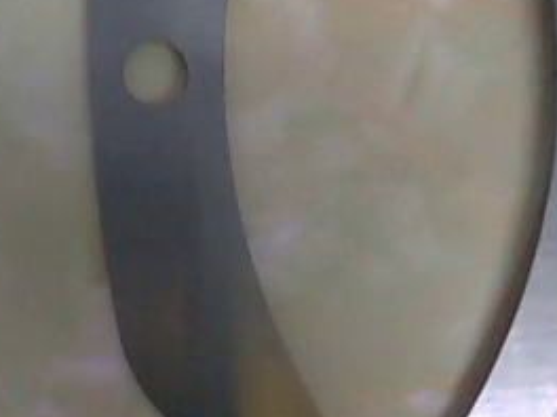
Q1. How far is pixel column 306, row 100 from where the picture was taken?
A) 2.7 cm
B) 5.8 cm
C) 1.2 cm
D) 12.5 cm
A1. D

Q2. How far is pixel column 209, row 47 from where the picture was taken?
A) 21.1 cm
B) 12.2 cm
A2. B

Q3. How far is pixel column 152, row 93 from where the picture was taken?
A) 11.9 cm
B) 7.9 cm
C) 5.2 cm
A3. A

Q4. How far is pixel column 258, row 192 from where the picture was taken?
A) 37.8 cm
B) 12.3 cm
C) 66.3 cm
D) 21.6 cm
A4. B

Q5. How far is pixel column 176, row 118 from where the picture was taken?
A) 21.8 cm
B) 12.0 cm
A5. B

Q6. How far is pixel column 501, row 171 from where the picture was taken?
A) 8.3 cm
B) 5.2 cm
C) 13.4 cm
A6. C

